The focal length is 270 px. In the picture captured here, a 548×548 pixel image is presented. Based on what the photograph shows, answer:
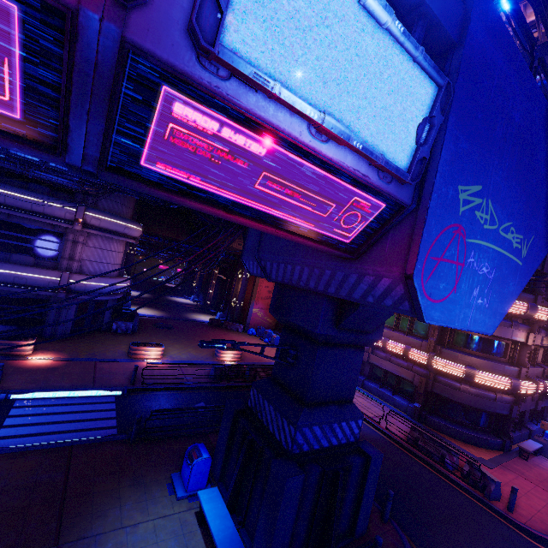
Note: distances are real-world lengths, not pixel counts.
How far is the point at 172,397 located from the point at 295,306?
35.0ft

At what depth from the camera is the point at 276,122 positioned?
3365 millimetres

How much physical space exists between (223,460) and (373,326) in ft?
22.9

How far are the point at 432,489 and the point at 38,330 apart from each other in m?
24.8

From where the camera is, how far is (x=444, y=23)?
4582 mm

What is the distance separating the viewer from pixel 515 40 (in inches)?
442

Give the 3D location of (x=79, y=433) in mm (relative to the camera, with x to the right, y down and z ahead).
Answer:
(-7693, 6306, 10820)

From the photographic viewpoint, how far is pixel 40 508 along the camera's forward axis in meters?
7.47

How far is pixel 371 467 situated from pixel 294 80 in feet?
34.3

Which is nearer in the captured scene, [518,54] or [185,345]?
[518,54]

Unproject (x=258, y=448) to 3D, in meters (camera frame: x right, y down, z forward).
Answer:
(-0.47, 5.19, 8.16)

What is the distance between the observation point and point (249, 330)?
33.2 meters

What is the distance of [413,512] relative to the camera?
1070 centimetres

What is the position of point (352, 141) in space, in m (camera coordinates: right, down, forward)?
(1.03, -1.75, 3.62)

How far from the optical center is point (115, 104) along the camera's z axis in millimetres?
2822

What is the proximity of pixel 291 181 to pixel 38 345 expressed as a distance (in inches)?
824

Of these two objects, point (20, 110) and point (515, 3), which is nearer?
point (20, 110)

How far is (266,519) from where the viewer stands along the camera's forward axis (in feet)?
23.6

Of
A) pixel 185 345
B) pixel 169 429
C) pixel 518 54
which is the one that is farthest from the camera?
pixel 185 345

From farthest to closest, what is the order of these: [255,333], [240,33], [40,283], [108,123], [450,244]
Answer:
1. [255,333]
2. [40,283]
3. [450,244]
4. [108,123]
5. [240,33]

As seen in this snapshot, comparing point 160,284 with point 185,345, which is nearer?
point 160,284

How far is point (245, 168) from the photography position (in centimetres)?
379

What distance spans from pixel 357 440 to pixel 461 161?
8.75m
